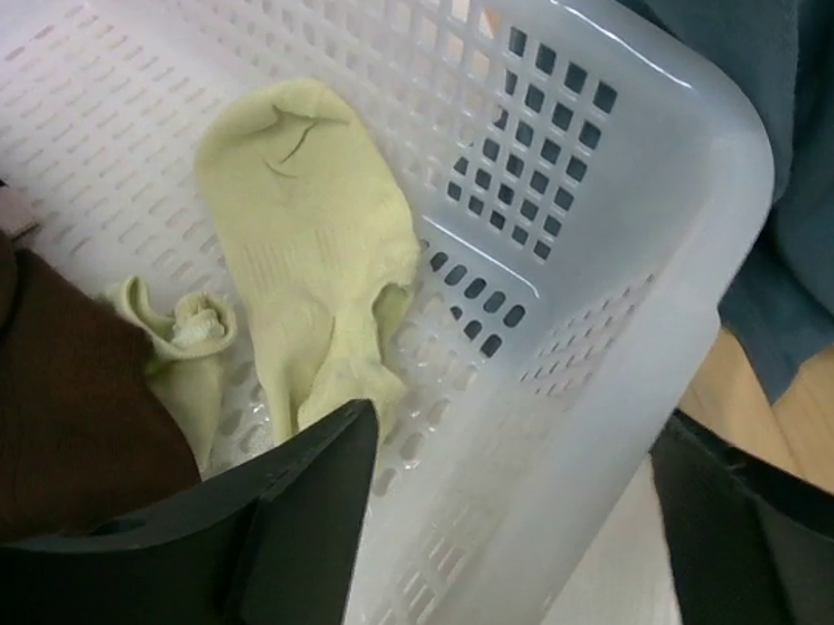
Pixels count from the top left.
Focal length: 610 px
**If someone accidentally deleted half the image and the dark brown sock at (93, 450) vanished, which half went, left or right?**
left

**If the wrist camera were aimed at the dark brown sock at (93, 450), which way should it pan to aim at the pale cream sock at (305, 203), left or right?**
right

